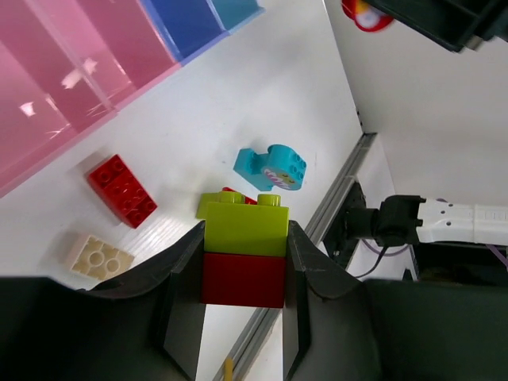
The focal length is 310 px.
Operator: For grasp planning, which is the physically smaller object: the binned green lego at pixel (239, 228) or the red lego at pixel (113, 182)? Return JSON.
Robot: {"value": "binned green lego"}
Operator: If the binned green lego at pixel (239, 228) is the reference, is the red lego at pixel (113, 182) farther from the camera or closer? Return JSON.
Robot: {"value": "farther"}
Operator: Compared with the binned green lego at pixel (239, 228), which side is the red lego at pixel (113, 182) on in the image, left or right? Return JSON.
Robot: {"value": "left"}
